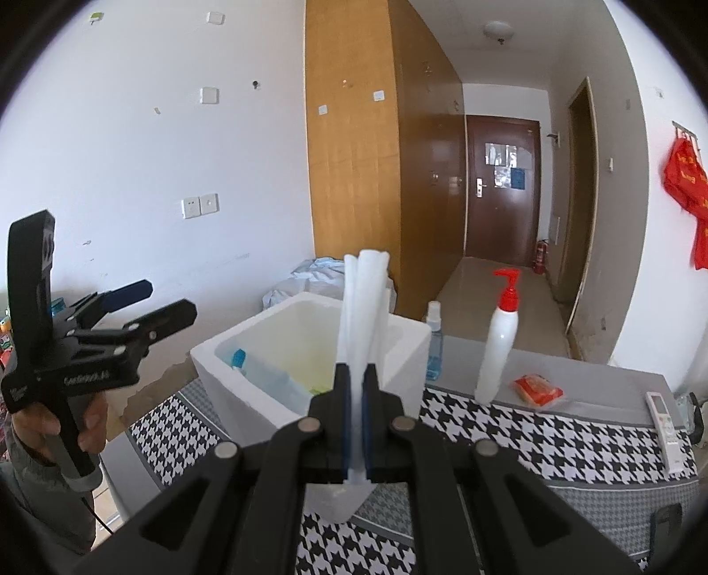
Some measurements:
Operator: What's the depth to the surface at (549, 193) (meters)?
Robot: About 2.65m
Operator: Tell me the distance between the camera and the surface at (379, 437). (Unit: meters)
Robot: About 0.07m
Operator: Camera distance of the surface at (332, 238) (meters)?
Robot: About 1.63m
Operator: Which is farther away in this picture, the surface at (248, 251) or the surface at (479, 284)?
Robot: The surface at (479, 284)
